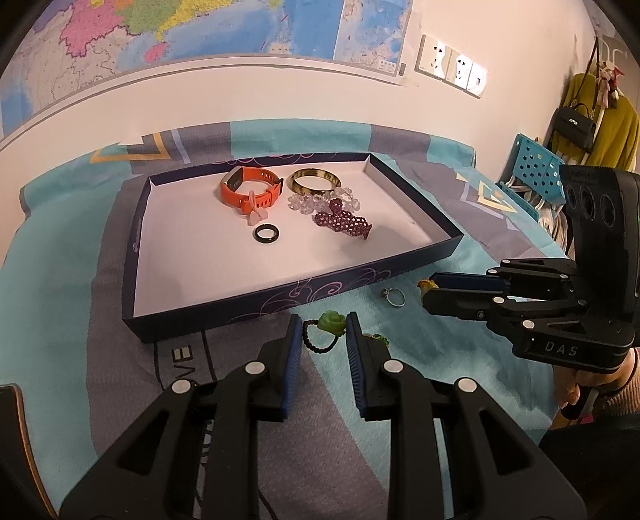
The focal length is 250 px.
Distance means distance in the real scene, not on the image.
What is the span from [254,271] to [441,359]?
16.1 cm

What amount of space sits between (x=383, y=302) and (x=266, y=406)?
0.142 m

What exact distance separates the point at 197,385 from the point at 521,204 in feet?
3.312

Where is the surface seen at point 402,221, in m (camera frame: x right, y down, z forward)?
(0.093, -0.043, 0.273)

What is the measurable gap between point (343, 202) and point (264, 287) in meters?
0.135

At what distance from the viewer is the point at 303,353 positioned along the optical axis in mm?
151

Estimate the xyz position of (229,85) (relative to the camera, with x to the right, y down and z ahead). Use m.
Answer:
(-0.138, -0.257, 0.281)

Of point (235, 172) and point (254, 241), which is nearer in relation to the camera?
point (254, 241)

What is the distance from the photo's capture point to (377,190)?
1.025 feet

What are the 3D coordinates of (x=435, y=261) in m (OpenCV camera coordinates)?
(0.117, 0.004, 0.233)

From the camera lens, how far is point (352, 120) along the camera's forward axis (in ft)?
1.322

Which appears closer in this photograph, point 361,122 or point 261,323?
point 261,323

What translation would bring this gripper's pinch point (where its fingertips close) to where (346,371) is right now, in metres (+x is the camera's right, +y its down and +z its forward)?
(0.016, 0.038, 0.016)

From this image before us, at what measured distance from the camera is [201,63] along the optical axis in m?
0.235

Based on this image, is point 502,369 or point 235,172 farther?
point 235,172

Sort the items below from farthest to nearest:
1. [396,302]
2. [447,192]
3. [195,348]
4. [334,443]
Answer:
[447,192], [396,302], [195,348], [334,443]

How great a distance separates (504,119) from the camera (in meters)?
0.524

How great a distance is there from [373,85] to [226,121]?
10.46 inches

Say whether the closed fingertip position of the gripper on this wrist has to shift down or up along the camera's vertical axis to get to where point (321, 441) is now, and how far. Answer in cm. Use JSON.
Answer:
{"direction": "down", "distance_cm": 7.0}

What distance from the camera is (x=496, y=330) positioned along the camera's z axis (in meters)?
0.111

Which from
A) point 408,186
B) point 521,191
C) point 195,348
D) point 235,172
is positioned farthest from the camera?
point 521,191

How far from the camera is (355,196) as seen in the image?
291 mm

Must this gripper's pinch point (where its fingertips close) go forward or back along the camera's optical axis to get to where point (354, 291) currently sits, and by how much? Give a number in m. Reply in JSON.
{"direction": "forward", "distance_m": 0.063}

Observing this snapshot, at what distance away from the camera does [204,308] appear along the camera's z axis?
13.1 centimetres

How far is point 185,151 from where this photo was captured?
0.306 m

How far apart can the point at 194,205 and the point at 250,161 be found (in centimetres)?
8.4

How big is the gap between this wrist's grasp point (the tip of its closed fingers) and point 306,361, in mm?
37
